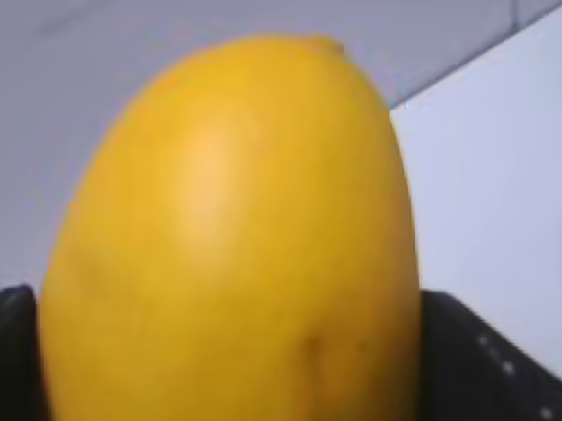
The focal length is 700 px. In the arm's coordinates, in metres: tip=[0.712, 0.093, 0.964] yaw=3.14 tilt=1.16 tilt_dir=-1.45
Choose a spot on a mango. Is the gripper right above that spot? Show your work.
Mango: pixel (228, 293)
Spot straight below the gripper: (222, 360)
Error right in the picture ≈ 0.010 m
Error up in the picture ≈ -0.012 m, after correcting for the viewing angle (in raw pixels, the point is above the landing spot)
Picture right, in the arm's axes = (cos(yaw), sin(yaw)) = (cos(3.14), sin(3.14)) = (-1.000, 0.002)
Picture up, in the arm's axes = (-sin(yaw), cos(yaw)) = (-0.002, -1.000)
Move = error right × picture right + error up × picture up = 0.010 × (-1.000, 0.002) + (-0.012) × (-0.002, -1.000) = (-0.010, 0.012) m
Target = tip + move = (0.712, 0.093) + (-0.010, 0.012) = (0.702, 0.105) m
Length of the move = √((-0.010)² + 0.012²) = 0.016 m
Lined up (within 0.02 m)? 0.016 < 0.02, so yes
